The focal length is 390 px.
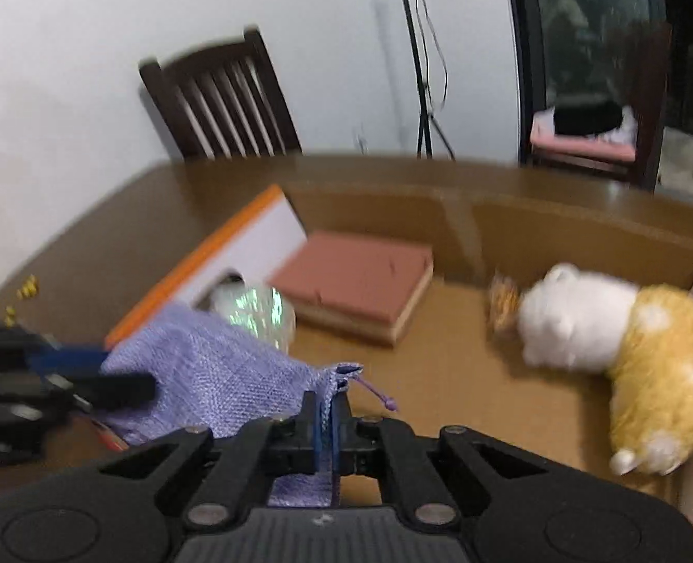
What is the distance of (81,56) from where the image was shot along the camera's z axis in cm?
53.7

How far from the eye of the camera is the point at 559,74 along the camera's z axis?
1334 mm

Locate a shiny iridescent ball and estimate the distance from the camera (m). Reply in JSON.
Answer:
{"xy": [255, 312], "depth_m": 0.216}

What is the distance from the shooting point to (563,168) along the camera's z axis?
3.759 feet

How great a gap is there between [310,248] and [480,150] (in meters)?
1.579

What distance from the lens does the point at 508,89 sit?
1393mm

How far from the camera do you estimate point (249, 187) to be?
0.500 metres

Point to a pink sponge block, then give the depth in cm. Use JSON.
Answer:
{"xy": [353, 283], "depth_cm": 24.9}

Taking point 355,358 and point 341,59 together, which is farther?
point 341,59

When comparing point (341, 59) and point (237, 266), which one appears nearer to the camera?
point (237, 266)

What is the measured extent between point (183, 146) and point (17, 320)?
1.666 feet

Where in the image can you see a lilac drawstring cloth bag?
(214, 377)

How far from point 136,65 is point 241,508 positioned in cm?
90.1

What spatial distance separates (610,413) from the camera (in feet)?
0.565

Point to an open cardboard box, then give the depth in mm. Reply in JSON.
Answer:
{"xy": [582, 226], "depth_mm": 207}

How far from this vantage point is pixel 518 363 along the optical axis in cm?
21.4

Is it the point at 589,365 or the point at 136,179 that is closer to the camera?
the point at 589,365

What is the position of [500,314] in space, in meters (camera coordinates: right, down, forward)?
(0.098, 0.020, 0.232)

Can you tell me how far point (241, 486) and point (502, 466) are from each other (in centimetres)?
5.7

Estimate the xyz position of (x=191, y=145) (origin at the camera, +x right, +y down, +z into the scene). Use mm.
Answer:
(-328, -300, 754)

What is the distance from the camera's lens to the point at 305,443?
0.089 metres
